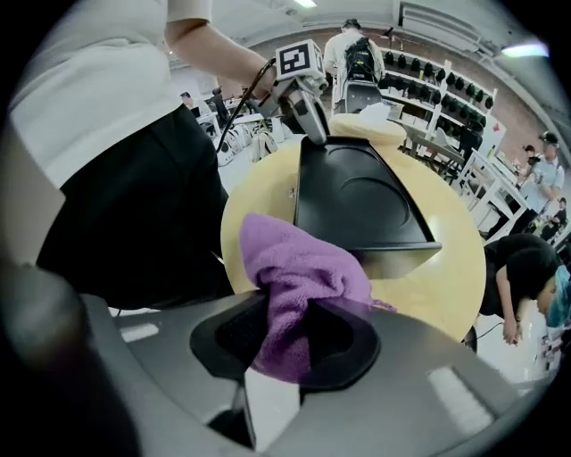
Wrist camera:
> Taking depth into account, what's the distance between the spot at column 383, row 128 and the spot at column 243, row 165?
79.4 in
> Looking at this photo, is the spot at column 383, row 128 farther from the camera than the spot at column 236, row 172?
no
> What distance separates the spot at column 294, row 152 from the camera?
12.9 in
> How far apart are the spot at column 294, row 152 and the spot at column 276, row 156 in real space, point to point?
2.0 in
